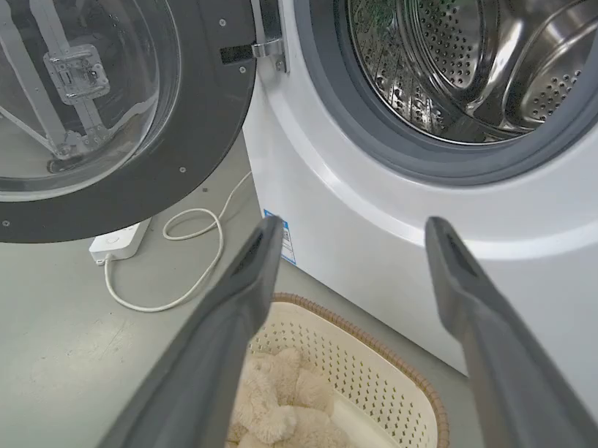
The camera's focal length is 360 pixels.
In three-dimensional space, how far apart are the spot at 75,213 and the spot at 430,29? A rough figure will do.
~65 cm.

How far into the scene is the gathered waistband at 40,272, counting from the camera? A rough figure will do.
The camera can't see the gathered waistband from here.

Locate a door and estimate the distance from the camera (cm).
200,93, 44 cm

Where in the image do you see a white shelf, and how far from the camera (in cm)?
The camera can't see the white shelf from here.

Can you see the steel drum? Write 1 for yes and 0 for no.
1

